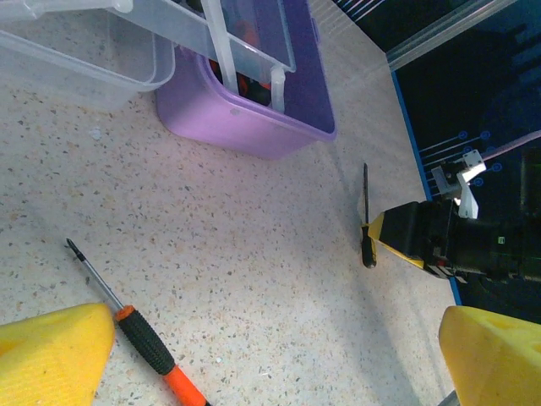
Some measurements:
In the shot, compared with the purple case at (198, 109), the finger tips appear lower.
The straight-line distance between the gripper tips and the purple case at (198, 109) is 17 centimeters.
